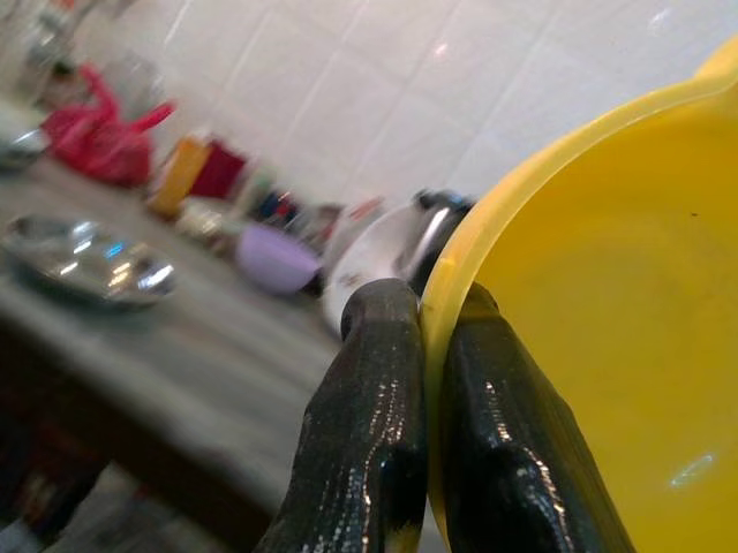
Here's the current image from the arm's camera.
The spot at pixel (708, 128) lies at roughly 10 centimetres from the camera.
The depth at the spot at pixel (540, 313) is 12 centimetres.
Taking depth into account, the spot at pixel (663, 487) and the spot at pixel (32, 334) are 40 centimetres apart.
The spot at pixel (701, 134) lies at roughly 11 centimetres from the camera.
The spot at pixel (32, 334) appears at a camera distance of 35 centimetres.
